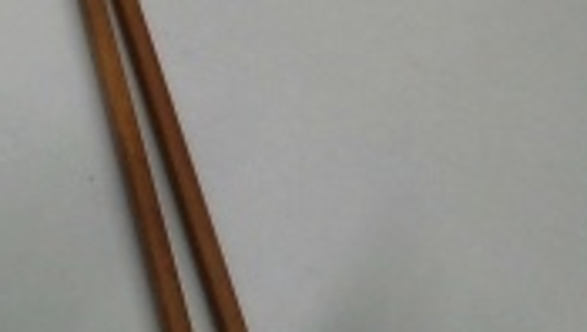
What's the depth to point [145, 95]? Measure in cm. Leave out the unit. Answer: 19.0
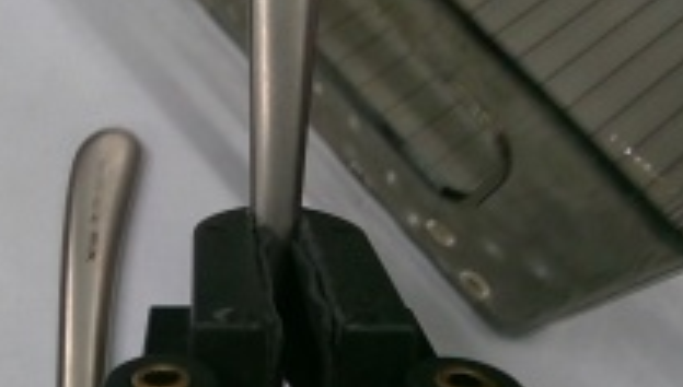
What's the depth to the fork near [284, 18]? Measure in cm. Leave out the unit. Answer: 7.9
